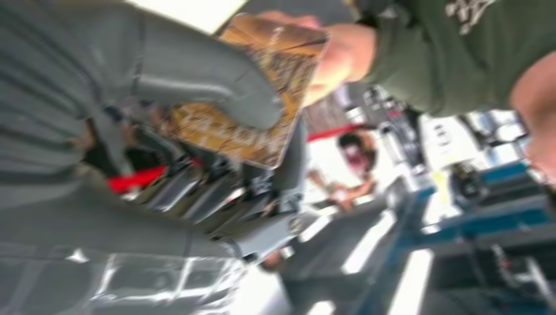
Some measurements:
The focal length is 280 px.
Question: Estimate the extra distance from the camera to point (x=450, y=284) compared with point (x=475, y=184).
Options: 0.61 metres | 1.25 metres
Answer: 1.25 metres

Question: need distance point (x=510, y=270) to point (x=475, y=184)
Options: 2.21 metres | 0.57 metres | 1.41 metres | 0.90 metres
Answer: 0.57 metres

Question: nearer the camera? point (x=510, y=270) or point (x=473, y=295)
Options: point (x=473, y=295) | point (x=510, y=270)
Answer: point (x=510, y=270)

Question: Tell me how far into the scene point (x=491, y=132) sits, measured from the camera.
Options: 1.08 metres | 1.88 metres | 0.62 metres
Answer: 1.88 metres

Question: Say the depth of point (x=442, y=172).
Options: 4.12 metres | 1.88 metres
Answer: 1.88 metres

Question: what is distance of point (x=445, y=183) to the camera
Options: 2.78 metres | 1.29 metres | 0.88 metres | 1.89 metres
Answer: 1.89 metres

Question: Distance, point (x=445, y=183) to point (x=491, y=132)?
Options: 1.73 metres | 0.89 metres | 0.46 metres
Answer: 0.46 metres

